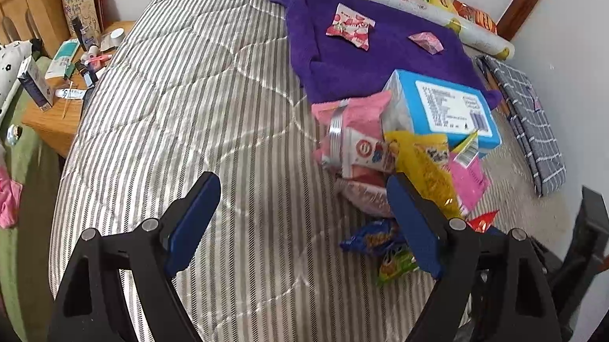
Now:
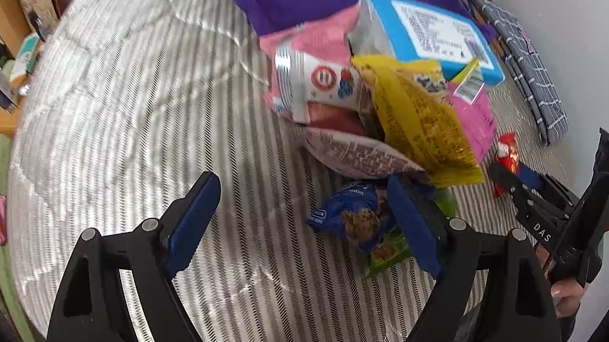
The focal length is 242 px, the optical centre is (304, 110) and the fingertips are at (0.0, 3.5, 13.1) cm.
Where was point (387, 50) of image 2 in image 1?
[408, 126]
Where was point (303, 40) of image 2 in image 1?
[351, 118]
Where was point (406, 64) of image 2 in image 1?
[421, 137]
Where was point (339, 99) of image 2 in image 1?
[372, 163]
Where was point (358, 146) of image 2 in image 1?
[382, 195]
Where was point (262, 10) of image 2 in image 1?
[314, 80]
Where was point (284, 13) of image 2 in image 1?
[331, 85]
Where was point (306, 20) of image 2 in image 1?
[350, 97]
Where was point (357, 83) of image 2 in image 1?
[386, 152]
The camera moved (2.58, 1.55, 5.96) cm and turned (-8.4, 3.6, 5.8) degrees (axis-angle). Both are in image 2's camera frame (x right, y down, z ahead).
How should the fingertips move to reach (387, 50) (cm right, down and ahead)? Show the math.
In image 1: (408, 126)
Lens distortion: too large to triangulate
Depth by eye ≈ 16.4 cm
Right of the camera ≈ 6.0 cm
Down from the camera ≈ -4.3 cm
Offset = (right, down, depth) - fingertips = (6.0, -4.3, 16.4) - (0.0, 3.5, 13.1) = (6.0, -7.8, 3.3) cm
Between the fingers? no
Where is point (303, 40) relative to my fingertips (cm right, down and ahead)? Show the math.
In image 1: (351, 118)
Lens distortion: small
Without the rotation = (351, 118) rotated by (8.4, -3.6, -5.8) degrees = (334, 79)
Shift in y = 79 - 40 = 39 px
Pixels from centre = 79 - 110 = -31 px
Depth = (focal length · move down - pixels from centre · move ahead) / shift = (242 · 1.55 - (-31) · 5.96) / 39 = (375.1 - (-184.76)) / 39 = 559.86 / 39 = 14.4 cm
Right of the camera = (x - centre x) · depth / focal length = (303 - 304) · 14.4 / 242 = -0.1 cm
Down from the camera = (y - centre y) · depth / focal length = (40 - 110) · 14.4 / 242 = -4.2 cm
Offset = (right, down, depth) - fingertips = (-0.1, -4.2, 14.4) - (0.0, 3.5, 13.1) = (-0.1, -7.7, 1.3) cm
Between the fingers? no
